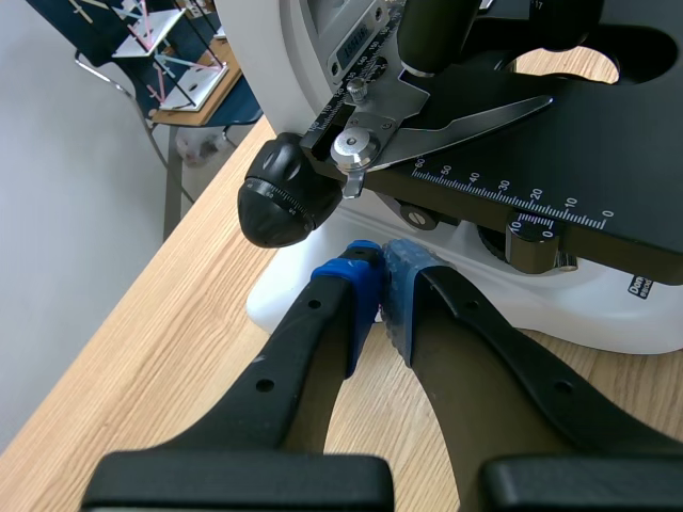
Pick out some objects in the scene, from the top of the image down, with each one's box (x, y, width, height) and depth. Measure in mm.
blue chair: [27, 0, 236, 203], 1023 mm
white microscope: [217, 0, 466, 354], 122 mm
wooden board: [152, 38, 90, 88], 1190 mm

